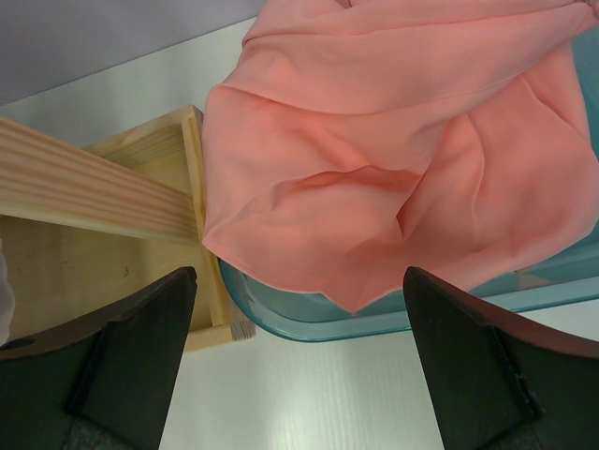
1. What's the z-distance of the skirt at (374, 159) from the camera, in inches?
11.5 inches
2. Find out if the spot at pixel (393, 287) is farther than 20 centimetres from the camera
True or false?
true
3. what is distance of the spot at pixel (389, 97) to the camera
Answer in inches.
9.8 inches
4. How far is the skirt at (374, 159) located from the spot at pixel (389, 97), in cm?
5.5 centimetres
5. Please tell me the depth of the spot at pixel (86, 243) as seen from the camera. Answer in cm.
43.2 centimetres
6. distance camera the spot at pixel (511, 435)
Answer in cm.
7.6 centimetres
